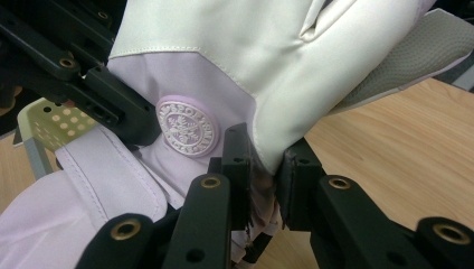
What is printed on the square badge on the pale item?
The badge is round, not square, and it has a raised design.
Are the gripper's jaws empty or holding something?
Holding something
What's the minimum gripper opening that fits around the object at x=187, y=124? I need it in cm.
2.8
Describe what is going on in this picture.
A black gripper with brass-coloured fittings is pinching a soft white and pale lavender item with stitched seams and an emblem on it. A wood-grain surface is visible behind it, and a pale yellow piece with holes sits at the left.
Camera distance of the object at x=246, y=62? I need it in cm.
8.7
